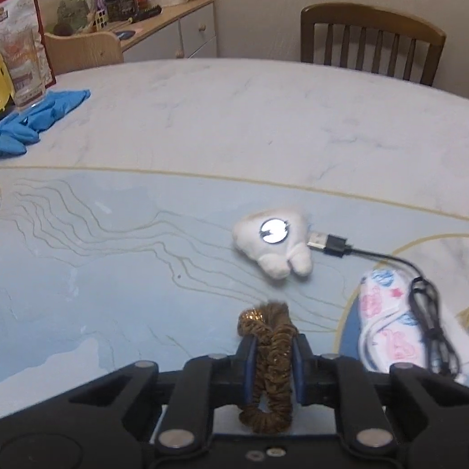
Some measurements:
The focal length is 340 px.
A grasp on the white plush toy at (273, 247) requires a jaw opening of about 4.8 cm.
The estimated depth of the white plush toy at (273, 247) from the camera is 21.9 cm.
